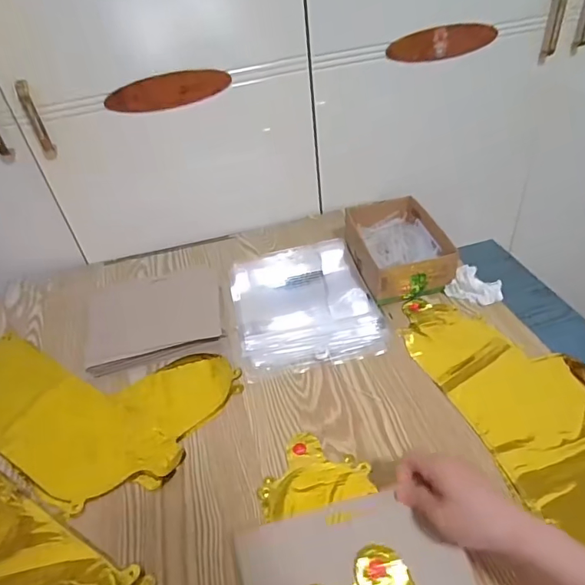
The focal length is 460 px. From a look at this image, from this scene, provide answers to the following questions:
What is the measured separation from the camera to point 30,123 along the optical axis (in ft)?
2.291

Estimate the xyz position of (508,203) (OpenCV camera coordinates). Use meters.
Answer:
(0.525, -0.216, 1.112)

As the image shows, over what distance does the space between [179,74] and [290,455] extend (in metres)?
0.599

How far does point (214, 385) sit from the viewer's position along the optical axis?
0.606 metres

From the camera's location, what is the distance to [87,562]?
1.482 feet

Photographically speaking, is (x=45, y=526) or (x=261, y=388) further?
(x=261, y=388)

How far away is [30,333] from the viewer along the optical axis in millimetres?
733

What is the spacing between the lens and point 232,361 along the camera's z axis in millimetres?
634

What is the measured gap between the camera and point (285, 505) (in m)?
0.475

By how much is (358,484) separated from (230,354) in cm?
25.2

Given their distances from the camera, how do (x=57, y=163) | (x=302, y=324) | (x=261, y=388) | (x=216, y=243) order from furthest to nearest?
(x=216, y=243) → (x=57, y=163) → (x=302, y=324) → (x=261, y=388)

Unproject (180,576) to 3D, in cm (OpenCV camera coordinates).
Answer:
(-10.7, 27.2, 43.8)

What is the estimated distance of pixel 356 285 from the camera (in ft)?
2.400

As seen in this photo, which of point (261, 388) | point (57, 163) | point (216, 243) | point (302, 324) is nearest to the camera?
point (261, 388)

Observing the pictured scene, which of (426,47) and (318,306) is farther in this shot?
(426,47)

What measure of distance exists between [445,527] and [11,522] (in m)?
0.443

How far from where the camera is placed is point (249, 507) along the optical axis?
480 mm

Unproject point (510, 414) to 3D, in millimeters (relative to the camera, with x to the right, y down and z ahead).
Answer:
(251, 141, 527)

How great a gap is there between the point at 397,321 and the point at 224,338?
25.3 centimetres

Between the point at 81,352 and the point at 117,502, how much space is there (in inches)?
9.84

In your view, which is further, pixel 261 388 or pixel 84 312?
pixel 84 312

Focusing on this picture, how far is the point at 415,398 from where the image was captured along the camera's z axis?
56.4 centimetres

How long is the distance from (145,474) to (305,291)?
1.177 ft
